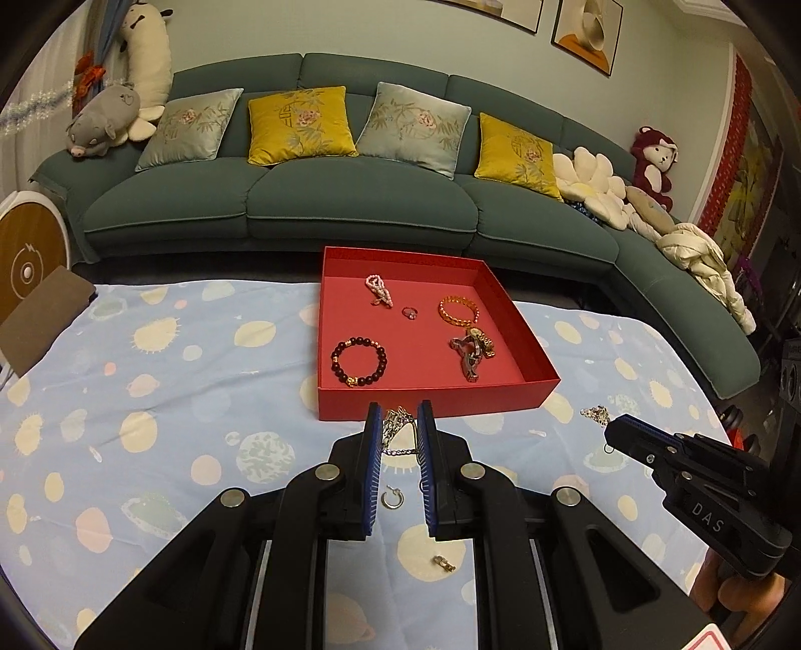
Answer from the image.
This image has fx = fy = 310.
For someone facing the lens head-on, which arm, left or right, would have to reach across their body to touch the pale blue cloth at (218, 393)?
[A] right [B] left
[B] left
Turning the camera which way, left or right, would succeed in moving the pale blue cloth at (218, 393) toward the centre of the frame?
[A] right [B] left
[B] left
